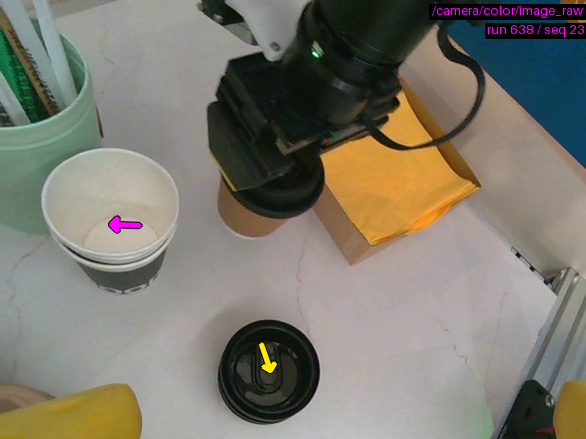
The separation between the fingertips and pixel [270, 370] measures 310 mm.
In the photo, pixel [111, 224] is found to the left of the gripper.
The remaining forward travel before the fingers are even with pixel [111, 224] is 266 mm.
